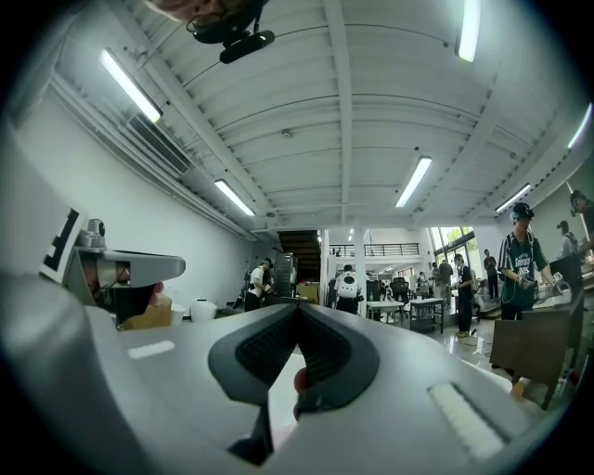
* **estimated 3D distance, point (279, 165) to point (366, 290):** 9.9 feet
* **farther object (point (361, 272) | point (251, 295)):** Point (361, 272)
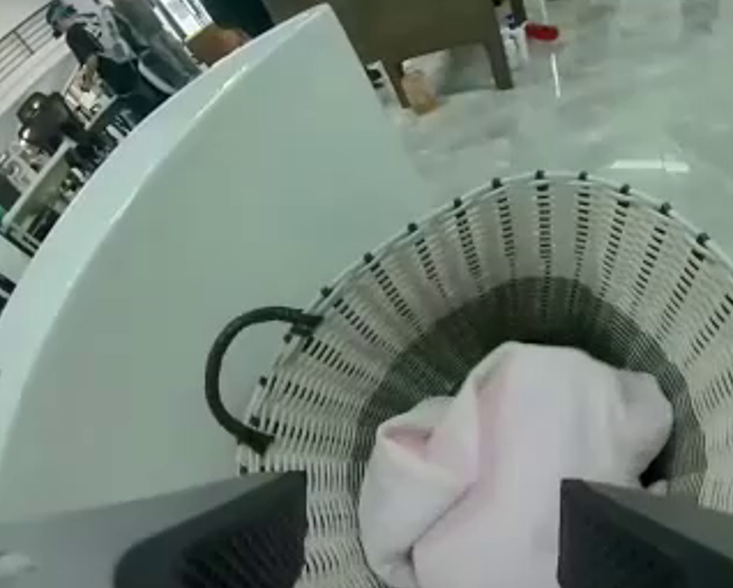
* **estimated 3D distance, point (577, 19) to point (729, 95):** 3.3 feet
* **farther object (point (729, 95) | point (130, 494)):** Point (729, 95)
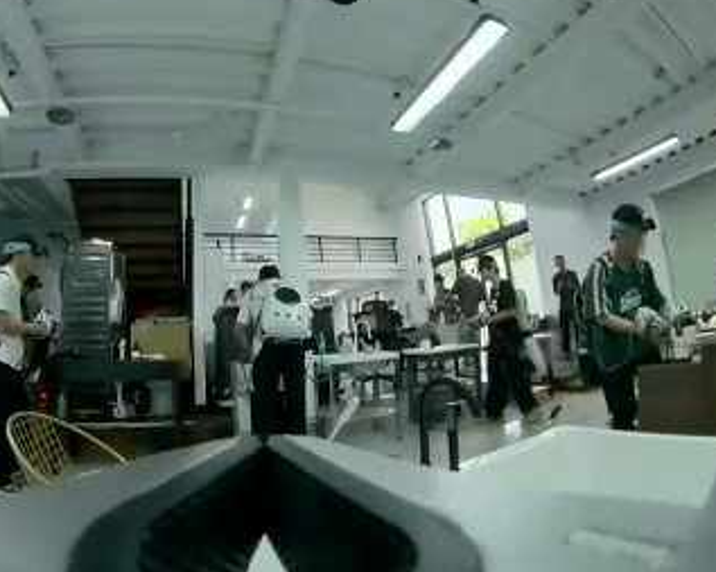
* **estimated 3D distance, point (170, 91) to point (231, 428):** 9.1 feet
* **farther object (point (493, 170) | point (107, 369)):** Point (493, 170)
